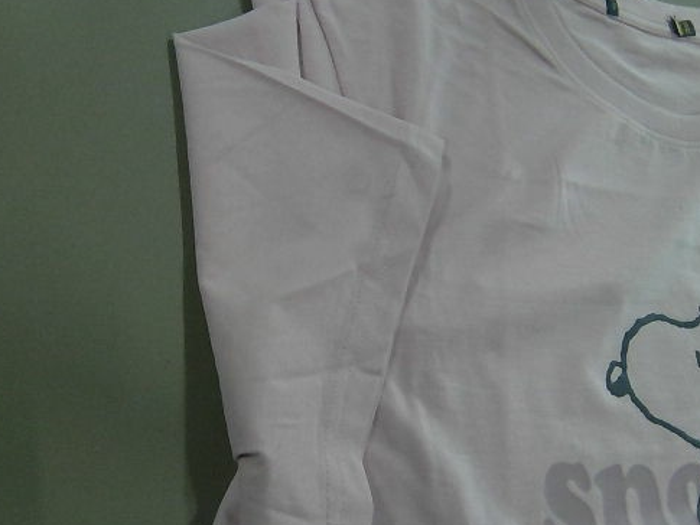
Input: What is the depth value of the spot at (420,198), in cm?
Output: 28.9cm
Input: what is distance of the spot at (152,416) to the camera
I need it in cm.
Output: 22.3cm
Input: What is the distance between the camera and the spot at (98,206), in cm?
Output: 23.6cm
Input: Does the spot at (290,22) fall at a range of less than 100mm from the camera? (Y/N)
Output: N
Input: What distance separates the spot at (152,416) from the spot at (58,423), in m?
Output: 0.029m
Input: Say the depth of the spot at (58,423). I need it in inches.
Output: 8.3in
